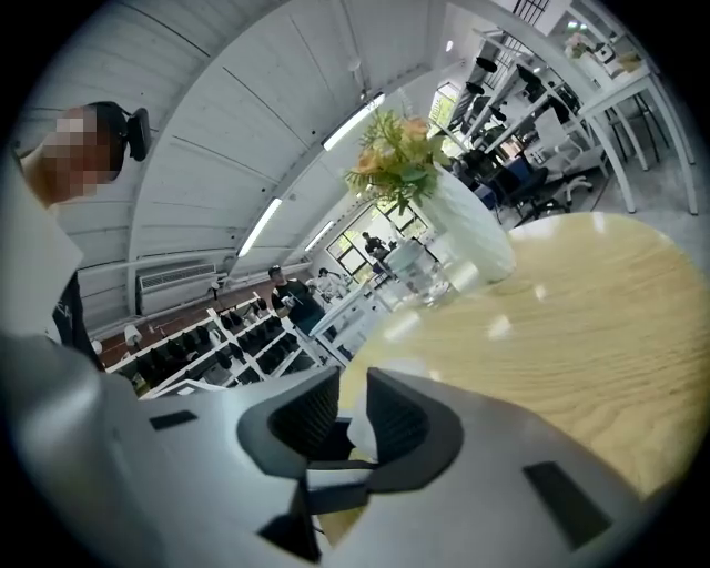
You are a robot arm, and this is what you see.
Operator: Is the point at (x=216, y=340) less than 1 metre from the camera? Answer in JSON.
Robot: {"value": false}
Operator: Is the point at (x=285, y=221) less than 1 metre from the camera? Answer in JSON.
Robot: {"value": false}
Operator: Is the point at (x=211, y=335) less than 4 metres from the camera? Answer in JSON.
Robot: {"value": true}
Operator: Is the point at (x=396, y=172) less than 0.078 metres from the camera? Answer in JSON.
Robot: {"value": false}
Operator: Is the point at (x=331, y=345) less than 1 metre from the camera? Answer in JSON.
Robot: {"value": false}
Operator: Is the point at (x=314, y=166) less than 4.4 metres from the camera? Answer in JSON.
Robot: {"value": true}
